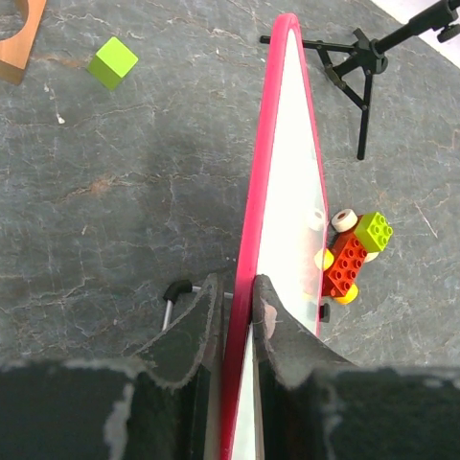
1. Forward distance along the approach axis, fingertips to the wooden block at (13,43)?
I'd say 19.3 cm.
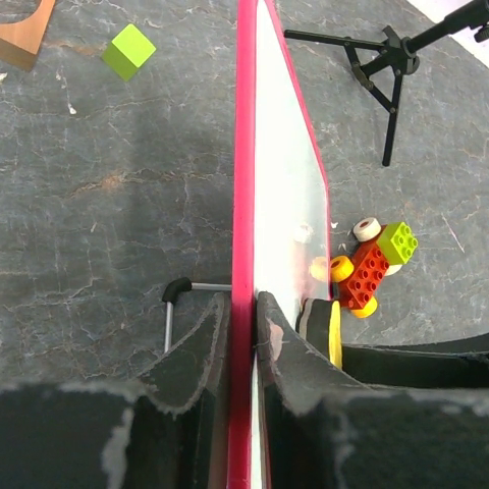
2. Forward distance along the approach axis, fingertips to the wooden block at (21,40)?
I'd say 19.5 cm.
